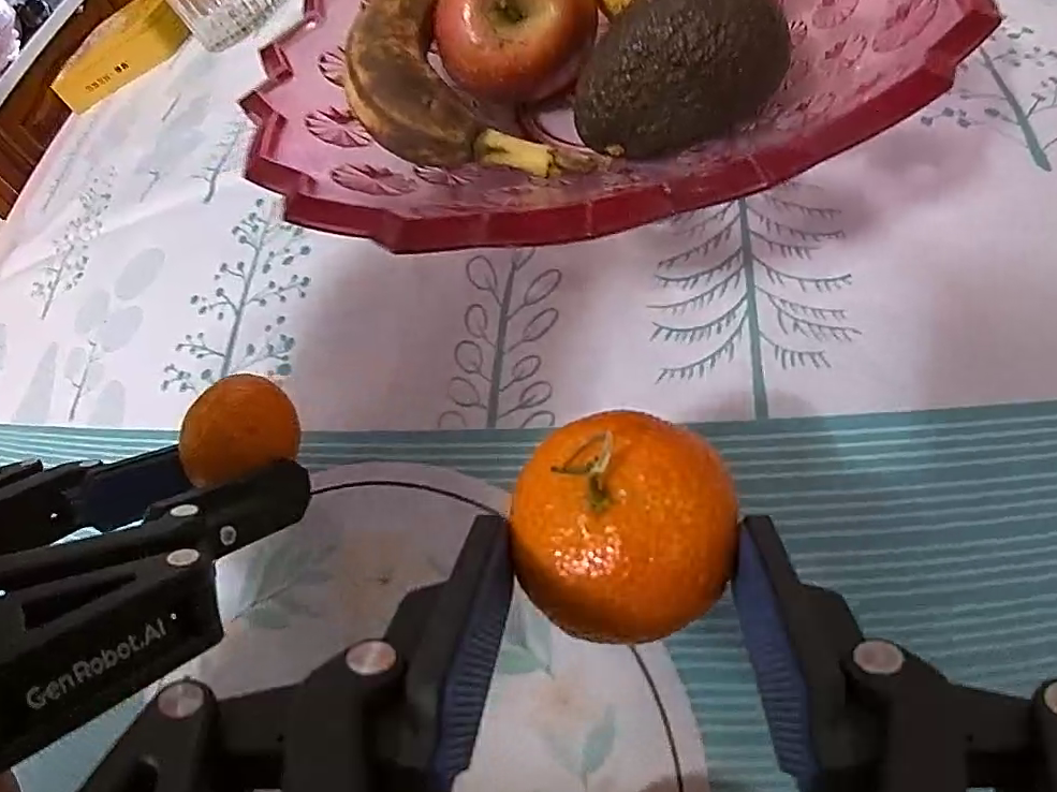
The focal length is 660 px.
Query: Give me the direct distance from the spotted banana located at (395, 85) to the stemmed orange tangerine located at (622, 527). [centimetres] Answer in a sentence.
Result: It comes to 17.5 centimeters.
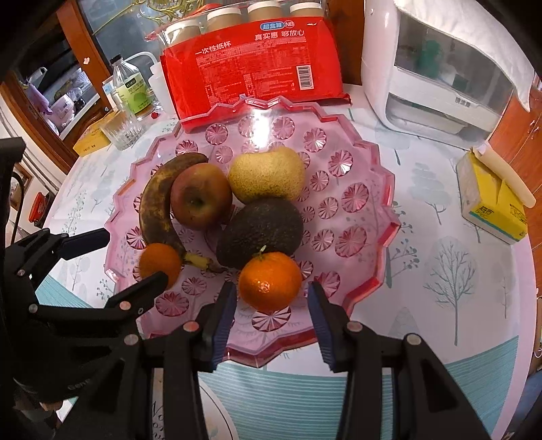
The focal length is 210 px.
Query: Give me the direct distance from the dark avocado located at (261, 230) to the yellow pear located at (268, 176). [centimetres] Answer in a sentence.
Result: It comes to 4.8 centimeters.
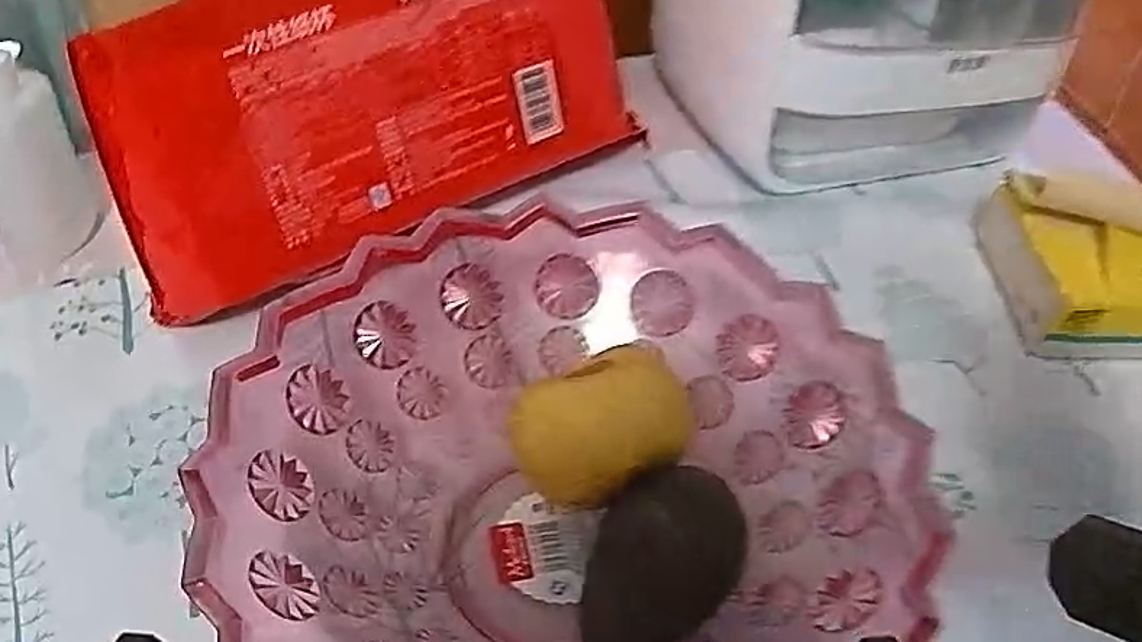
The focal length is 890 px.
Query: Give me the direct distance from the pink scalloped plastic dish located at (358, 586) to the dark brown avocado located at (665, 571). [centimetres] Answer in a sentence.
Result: It comes to 11.5 centimeters.
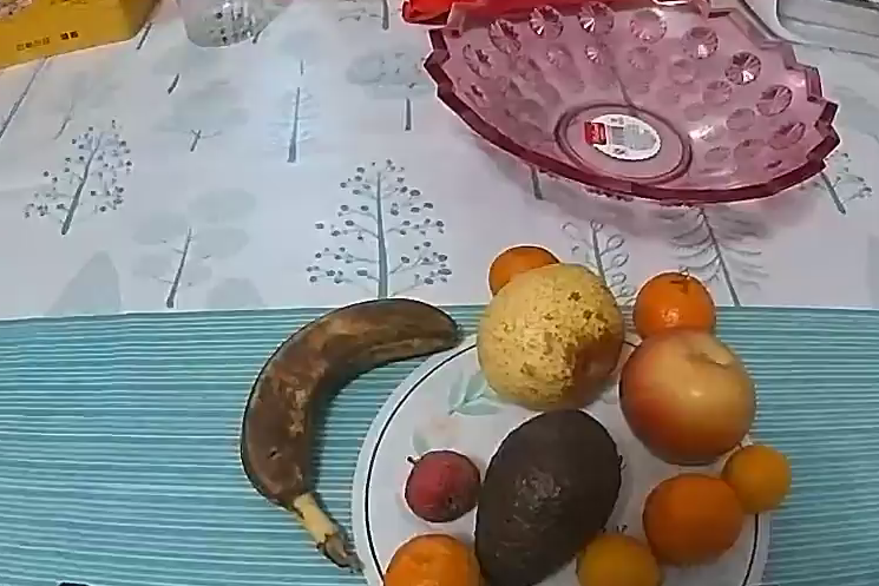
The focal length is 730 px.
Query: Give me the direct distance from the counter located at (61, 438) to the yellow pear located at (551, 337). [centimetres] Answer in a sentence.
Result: It comes to 26.6 centimeters.
